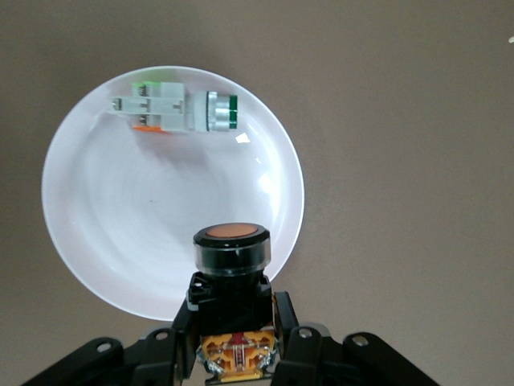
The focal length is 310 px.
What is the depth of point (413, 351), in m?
0.28
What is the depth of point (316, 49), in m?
0.23
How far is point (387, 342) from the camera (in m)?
0.27
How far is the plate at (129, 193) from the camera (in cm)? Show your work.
Actual span: about 18.4 cm
Edge pixels: (51, 236), (289, 138)
Span in the image = sqrt((289 - 51)^2 + (236 - 138)^2) = 257 px
Depth = focal length * actual span / span in the image = 310 * 18.4 / 257 = 22.2 cm
